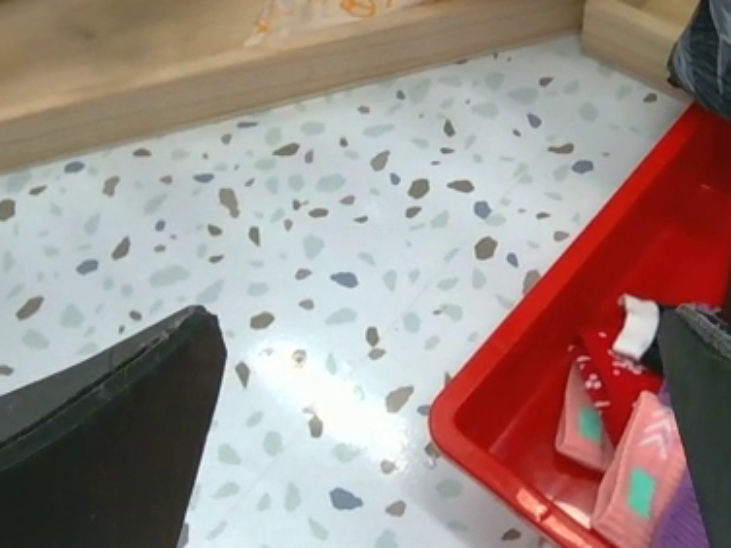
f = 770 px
point 632,205 depth (from camera) (inches) = 16.7
true distance point 436,385 to point 582,146 (inches) = 8.4
depth to point 222,422 (inches) = 19.0
point 339,537 depth (from camera) (inches) = 17.0
camera range to point 436,385 (inches) = 18.5
measured depth of point 582,146 (inches) = 21.5
